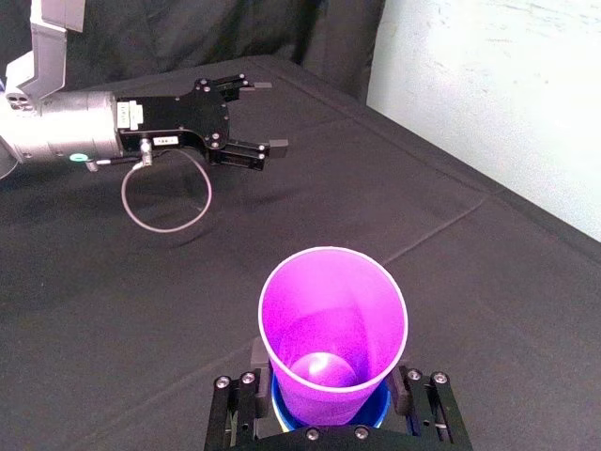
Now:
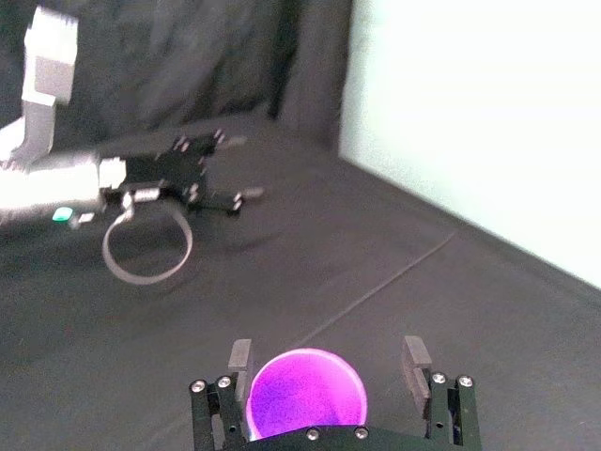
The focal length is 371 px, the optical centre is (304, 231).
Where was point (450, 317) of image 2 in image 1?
[476, 286]
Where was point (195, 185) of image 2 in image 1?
[217, 132]
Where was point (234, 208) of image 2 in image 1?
[257, 158]
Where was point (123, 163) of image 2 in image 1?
[140, 105]
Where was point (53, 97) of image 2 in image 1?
[63, 28]
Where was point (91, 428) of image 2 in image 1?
[111, 374]
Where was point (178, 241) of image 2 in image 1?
[199, 190]
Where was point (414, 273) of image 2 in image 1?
[441, 238]
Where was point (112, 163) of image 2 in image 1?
[128, 106]
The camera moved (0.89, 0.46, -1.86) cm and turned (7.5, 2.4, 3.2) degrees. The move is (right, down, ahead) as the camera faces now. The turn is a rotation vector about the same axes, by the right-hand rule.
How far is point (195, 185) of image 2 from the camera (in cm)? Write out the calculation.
In image 1: (217, 132)
Lens distortion: small
Without the rotation = (217, 132) rotated by (-7.5, -2.4, -3.2) degrees = (199, 187)
Shift in x = 199 - 195 = 4 px, too small to triangulate
Depth ≈ 35.9 cm
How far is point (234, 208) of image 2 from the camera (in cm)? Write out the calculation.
In image 1: (257, 158)
Lens distortion: small
Without the rotation = (257, 158) rotated by (-7.5, -2.4, -3.2) degrees = (239, 210)
Shift in x = 239 - 234 = 5 px, too small to triangulate
Depth ≈ 36.0 cm
